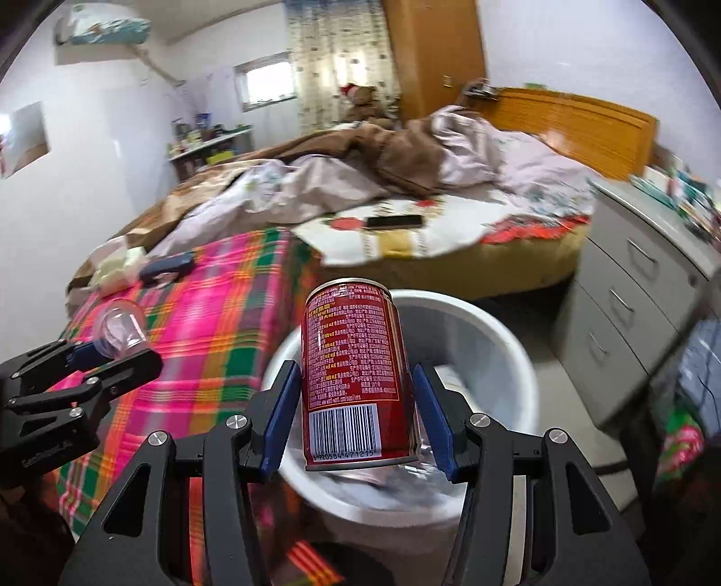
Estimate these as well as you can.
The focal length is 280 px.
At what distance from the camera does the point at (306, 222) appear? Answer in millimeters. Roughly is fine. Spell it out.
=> Seven hundred eighty-six millimetres.
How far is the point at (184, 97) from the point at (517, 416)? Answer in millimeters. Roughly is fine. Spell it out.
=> Three thousand two hundred thirty-two millimetres.
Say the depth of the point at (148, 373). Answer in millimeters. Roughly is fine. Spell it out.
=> One hundred eighteen millimetres.
